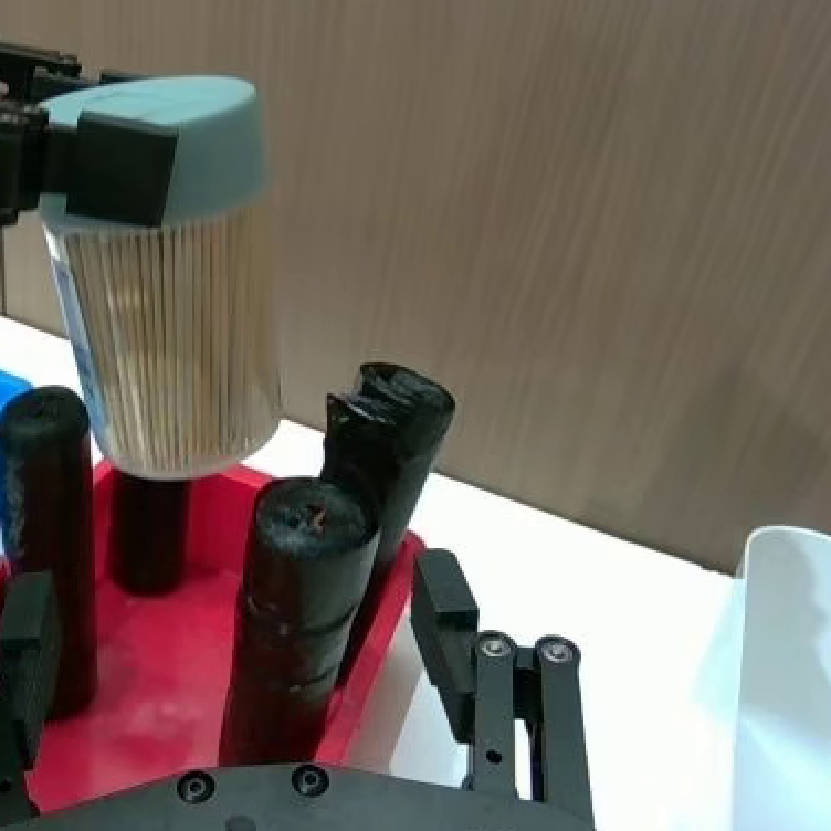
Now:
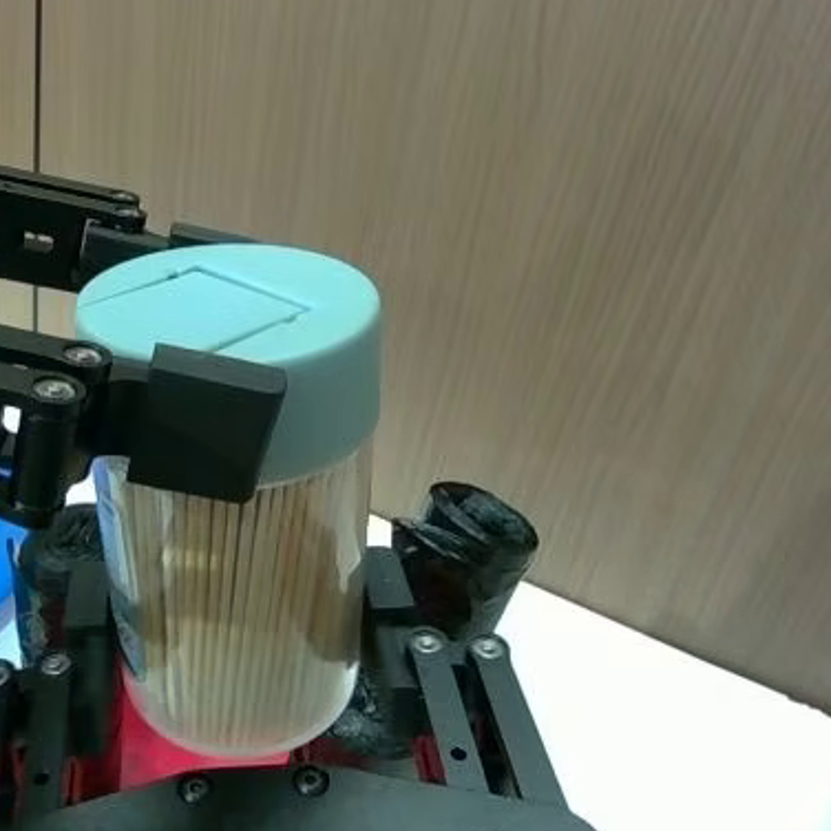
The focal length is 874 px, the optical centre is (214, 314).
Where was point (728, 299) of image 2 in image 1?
[627, 202]
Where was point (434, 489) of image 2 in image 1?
[364, 368]
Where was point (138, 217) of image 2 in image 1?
[75, 65]
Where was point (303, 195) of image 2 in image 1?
hidden
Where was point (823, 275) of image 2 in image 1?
[706, 173]
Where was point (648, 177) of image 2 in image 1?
[551, 95]
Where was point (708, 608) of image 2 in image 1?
[629, 491]
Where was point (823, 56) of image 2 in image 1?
out of view
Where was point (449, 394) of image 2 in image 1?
[389, 312]
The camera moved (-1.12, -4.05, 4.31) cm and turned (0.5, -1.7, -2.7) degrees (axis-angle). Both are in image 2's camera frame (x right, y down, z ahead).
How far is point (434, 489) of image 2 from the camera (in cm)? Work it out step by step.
Same point in image 1: (364, 368)
Lens distortion: small
With the camera's turn undone = (364, 368) rotated by (-0.5, 1.7, 2.7) degrees = (388, 384)
Parallax in y = 384 − 489 = -105 px
Pixels from centre = 384 − 314 = 70 px
Depth = (focal length × move down − pixels from centre × move ahead) / parallax = (874 × (-4.05) − 70 × 4.31) / (-105) = (-3539.7 − 301.7) / (-105) = -3841.4 / (-105) = 36.6 cm
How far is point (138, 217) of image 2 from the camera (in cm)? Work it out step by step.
Same point in image 1: (75, 65)
Lens distortion: small
With the camera's turn undone = (75, 65) rotated by (-0.5, 1.7, 2.7) degrees = (113, 69)
Parallax in y = 69 − 217 = -148 px
Pixels from centre = 69 − 314 = -245 px
Depth = (focal length × move down − pixels from centre × move ahead) / parallax = (874 × (-4.05) − (-245) × 4.31) / (-148) = (-3539.7 − (-1055.95)) / (-148) = -2483.75 / (-148) = 16.8 cm
